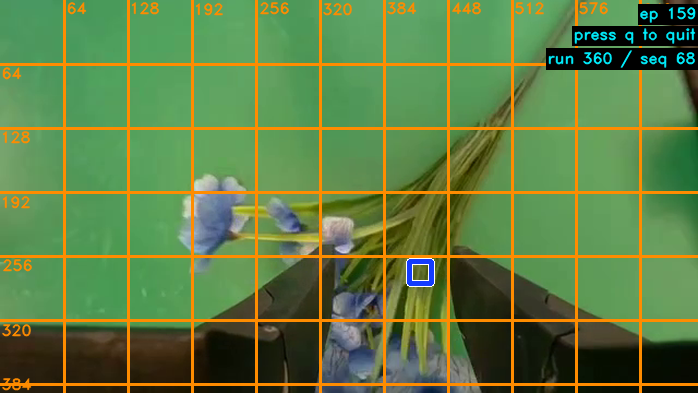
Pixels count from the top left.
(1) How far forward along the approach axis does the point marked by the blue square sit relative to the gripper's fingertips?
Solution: 2.8 in.
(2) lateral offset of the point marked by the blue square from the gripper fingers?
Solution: Right 1.1 in.
